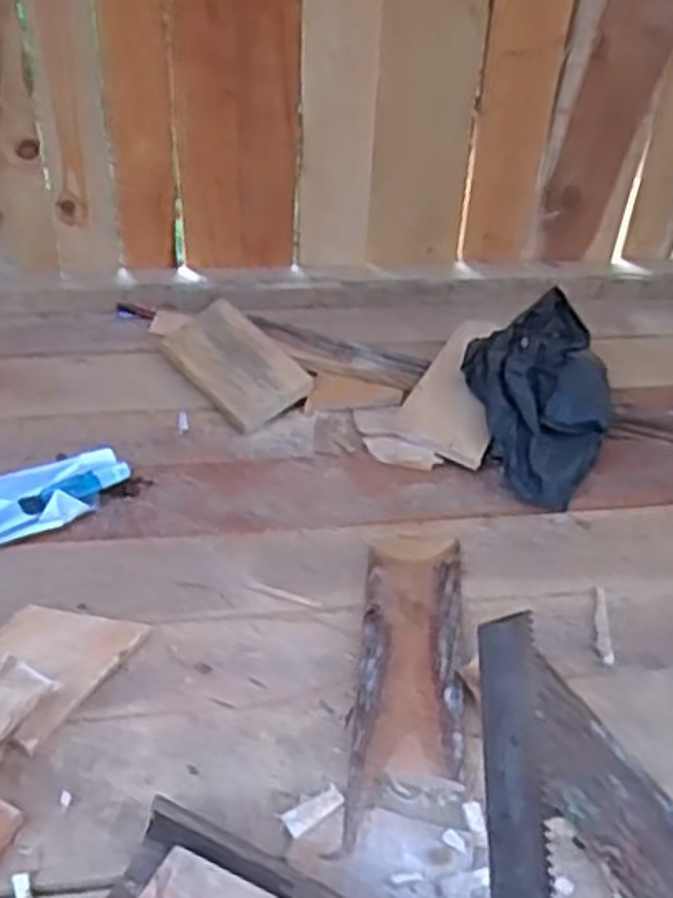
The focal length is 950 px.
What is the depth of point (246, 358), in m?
0.992
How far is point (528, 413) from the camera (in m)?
0.934
